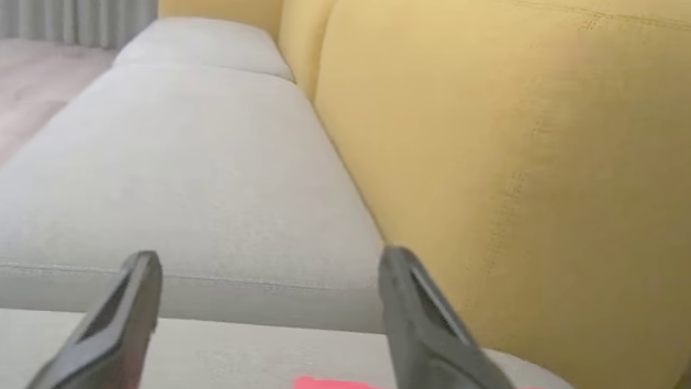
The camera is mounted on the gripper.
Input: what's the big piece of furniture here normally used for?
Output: It's used for sitting or lounging on.
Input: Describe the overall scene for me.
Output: A wrist or gripper camera is looking along a sofa with light grey seat cushions and a yellow back. Two dark grey gripper fingers reach in from the bottom, with a bit of something bright pink at the bottom edge between them. Pale flooring and a grey curtain-like surface show at the upper left.
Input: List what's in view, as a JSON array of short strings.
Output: ["grey seat cushions", "yellow sofa back", "two dark grey gripper fingers", "bright pink item, partly visible", "pale floor", "grey curtain-like surface"]
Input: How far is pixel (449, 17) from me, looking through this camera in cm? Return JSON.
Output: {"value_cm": 72.8}
